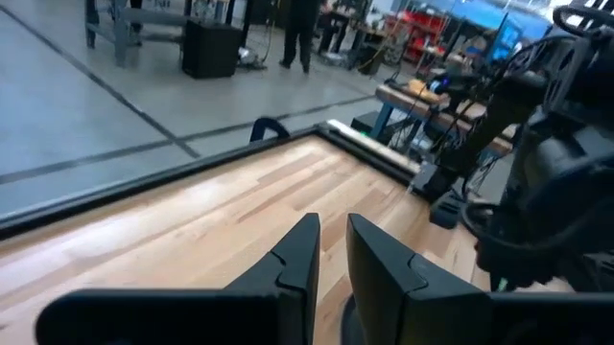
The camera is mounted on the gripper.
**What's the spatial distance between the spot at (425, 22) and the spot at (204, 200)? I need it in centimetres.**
509.2 centimetres

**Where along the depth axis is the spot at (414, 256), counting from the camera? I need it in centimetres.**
7.3 centimetres, roughly.

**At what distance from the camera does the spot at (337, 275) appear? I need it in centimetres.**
About 47.9 centimetres.

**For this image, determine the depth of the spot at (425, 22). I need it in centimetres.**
I'd say 462.8 centimetres.

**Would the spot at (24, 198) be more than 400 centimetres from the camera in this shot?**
Nope

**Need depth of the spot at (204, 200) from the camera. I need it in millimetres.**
533 millimetres from the camera.

